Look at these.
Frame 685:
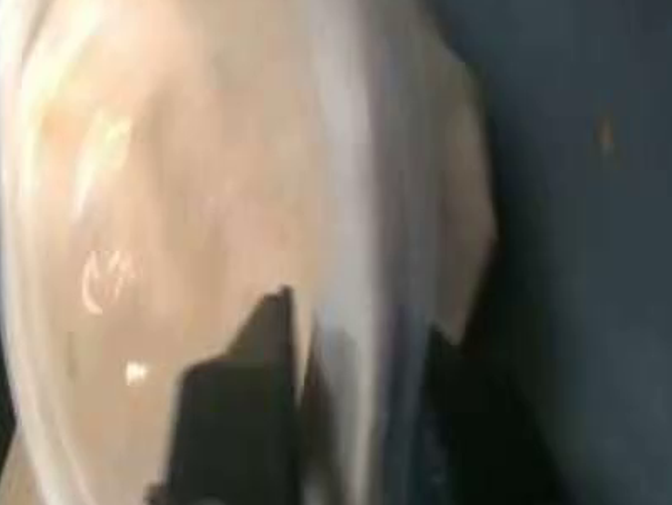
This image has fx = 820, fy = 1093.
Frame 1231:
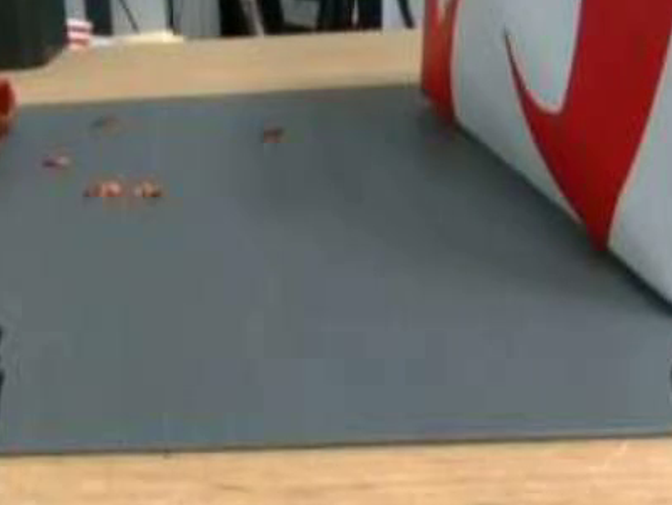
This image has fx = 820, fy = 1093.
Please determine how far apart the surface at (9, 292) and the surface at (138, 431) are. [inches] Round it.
About 5 inches
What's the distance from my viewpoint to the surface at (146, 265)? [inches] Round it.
About 13 inches
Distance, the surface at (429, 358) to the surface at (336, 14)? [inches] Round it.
About 87 inches
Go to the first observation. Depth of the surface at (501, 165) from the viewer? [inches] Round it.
About 7 inches
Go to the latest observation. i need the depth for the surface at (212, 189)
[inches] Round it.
About 17 inches
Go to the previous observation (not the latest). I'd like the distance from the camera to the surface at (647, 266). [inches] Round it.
About 6 inches
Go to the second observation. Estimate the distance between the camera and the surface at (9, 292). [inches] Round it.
About 13 inches
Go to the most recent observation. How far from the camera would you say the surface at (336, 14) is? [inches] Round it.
About 95 inches
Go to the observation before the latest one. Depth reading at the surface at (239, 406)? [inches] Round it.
About 4 inches
